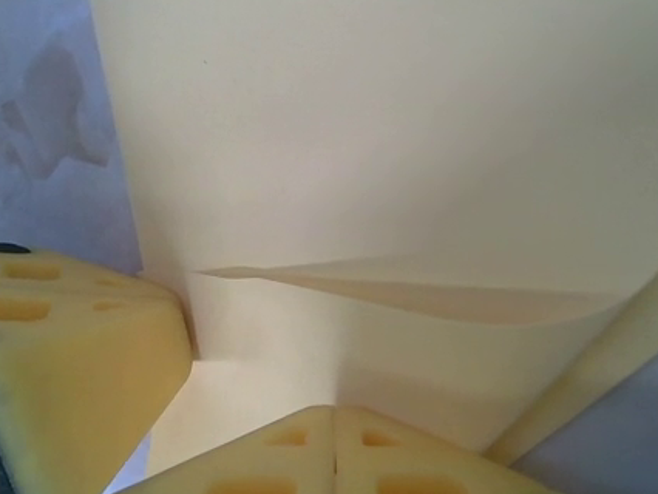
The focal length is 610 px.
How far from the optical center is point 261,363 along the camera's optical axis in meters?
0.106

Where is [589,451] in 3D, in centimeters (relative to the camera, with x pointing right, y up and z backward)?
(3.1, -2.4, -7.2)

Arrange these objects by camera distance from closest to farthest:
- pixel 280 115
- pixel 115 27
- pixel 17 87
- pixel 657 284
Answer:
pixel 657 284 < pixel 280 115 < pixel 115 27 < pixel 17 87

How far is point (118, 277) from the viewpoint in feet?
0.385

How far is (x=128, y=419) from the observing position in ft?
0.325

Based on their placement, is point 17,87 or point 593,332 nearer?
point 593,332

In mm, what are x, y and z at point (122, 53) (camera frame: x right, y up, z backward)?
(-38, 36, -111)

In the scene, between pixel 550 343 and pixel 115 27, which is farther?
pixel 115 27

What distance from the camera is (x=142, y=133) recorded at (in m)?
0.113

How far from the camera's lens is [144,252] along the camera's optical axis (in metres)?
0.121

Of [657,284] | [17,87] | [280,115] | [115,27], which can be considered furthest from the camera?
[17,87]

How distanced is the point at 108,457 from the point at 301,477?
39 mm

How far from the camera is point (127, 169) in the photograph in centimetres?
11.8

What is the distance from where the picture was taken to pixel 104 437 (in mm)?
94

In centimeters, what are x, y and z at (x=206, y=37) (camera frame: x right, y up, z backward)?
(-2.0, 3.4, -9.6)

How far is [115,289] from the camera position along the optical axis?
0.110m

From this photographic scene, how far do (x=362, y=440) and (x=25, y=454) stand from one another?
4.4 cm

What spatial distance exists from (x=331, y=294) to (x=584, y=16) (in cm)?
5.1

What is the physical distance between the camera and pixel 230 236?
0.339 feet

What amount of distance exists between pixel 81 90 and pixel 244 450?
0.083 metres

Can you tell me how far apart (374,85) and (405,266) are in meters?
0.024

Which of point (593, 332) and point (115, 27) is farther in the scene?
point (115, 27)

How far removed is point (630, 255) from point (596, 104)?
1.6 centimetres
